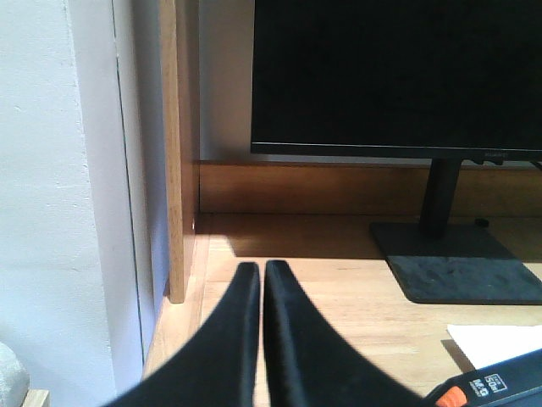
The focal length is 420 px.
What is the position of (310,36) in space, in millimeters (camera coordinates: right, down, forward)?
(50, -149, 416)

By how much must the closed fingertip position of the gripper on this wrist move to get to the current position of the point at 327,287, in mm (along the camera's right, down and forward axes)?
(79, 90, 374)

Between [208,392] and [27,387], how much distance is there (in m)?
0.43

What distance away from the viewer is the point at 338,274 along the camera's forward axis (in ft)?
1.71

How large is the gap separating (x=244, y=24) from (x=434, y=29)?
26.5 cm

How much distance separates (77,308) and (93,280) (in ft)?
0.13

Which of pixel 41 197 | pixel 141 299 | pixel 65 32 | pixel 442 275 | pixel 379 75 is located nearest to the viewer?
pixel 65 32

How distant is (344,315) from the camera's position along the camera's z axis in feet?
1.47

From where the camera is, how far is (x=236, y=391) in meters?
0.06

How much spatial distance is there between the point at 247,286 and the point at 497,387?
28.8 centimetres

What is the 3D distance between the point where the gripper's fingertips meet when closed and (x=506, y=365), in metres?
0.28

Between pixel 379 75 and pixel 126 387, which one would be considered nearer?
pixel 379 75

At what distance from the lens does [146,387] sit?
0.06 m

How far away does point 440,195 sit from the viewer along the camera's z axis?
23.07 inches

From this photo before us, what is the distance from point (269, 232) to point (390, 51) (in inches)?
11.98

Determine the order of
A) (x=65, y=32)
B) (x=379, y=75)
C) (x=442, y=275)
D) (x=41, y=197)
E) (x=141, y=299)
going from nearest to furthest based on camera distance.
(x=65, y=32), (x=41, y=197), (x=379, y=75), (x=442, y=275), (x=141, y=299)

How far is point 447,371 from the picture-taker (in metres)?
0.38

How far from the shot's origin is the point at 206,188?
0.66 meters

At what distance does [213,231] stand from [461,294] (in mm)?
333

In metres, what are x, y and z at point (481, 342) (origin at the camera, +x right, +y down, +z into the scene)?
(0.211, 0.149, 0.401)

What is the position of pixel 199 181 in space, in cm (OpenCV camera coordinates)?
(-9.4, -0.8, 64.5)

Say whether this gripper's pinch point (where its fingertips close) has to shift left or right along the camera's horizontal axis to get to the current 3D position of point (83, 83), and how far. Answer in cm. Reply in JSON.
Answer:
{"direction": "left", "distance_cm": 15.4}

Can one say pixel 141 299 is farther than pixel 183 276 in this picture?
Yes

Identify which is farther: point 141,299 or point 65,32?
point 141,299

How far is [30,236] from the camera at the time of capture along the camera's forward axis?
0.40 metres

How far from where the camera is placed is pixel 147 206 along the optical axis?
0.55m

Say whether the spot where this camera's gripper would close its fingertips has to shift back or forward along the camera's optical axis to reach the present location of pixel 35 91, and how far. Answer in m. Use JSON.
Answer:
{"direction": "forward", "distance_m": 0.232}
